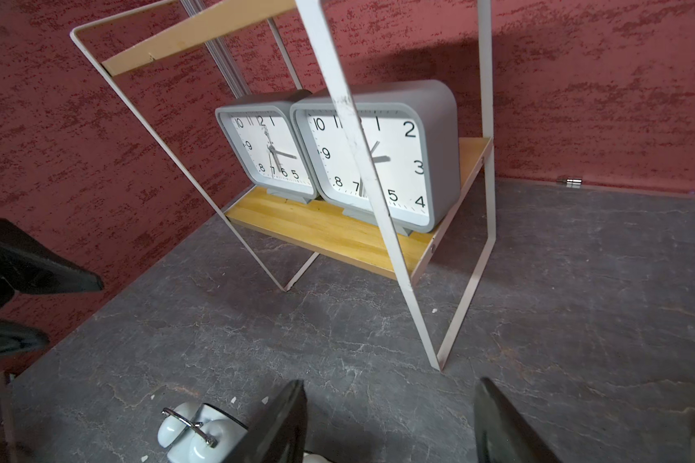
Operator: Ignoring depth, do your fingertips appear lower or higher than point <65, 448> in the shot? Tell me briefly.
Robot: The fingertips are higher in the shot.
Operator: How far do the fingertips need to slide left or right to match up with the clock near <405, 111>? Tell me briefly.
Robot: About 10 mm right.
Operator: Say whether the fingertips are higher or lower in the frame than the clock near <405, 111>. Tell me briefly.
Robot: In the frame, the fingertips appear lower than the clock near <405, 111>.
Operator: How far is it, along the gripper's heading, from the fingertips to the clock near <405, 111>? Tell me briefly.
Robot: Estimated 123 mm.
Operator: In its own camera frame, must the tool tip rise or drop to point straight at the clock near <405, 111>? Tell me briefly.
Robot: Looks like up.
